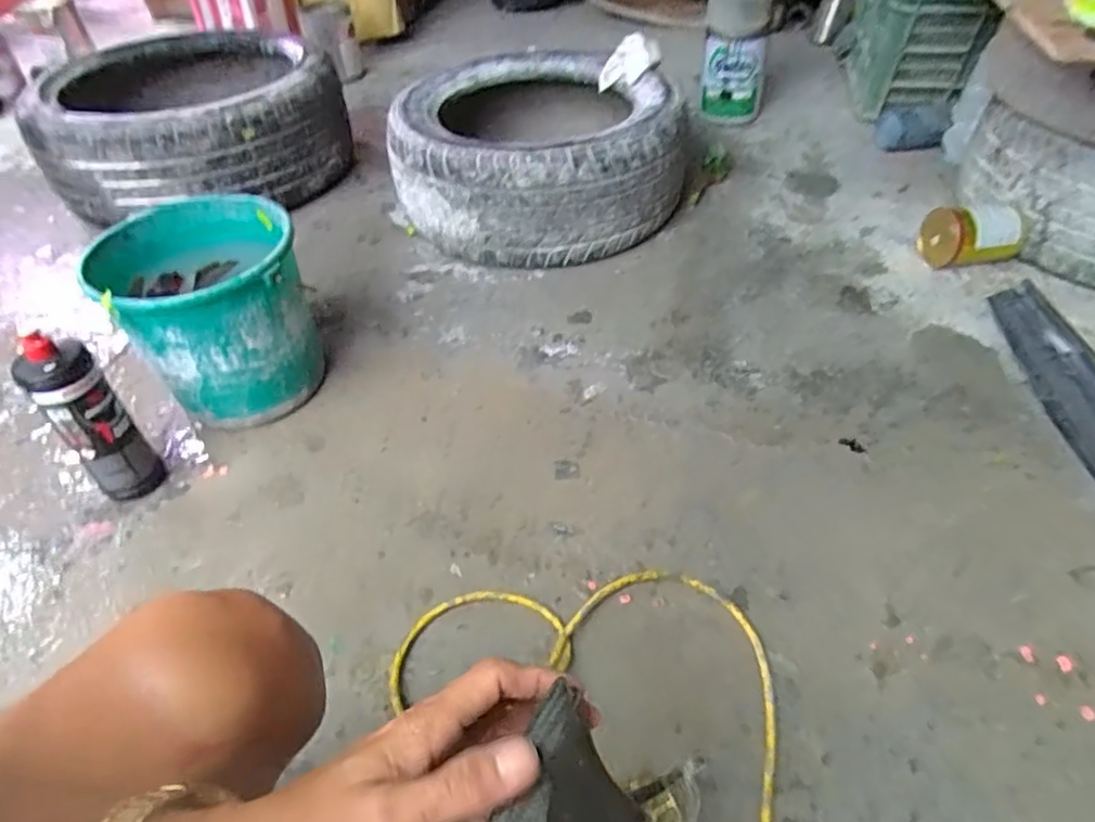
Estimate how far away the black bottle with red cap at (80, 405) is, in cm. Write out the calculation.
Endpoints: (26, 333), (153, 491)
True size ≈ 26.8 cm
Size in the image = √((153 - 26)² + (491 - 333)²) = 203 px
Focal length ≈ 650 px
Depth = focal length · true size / size in the image = 650 · 26.8 / 203 = 85.8 cm
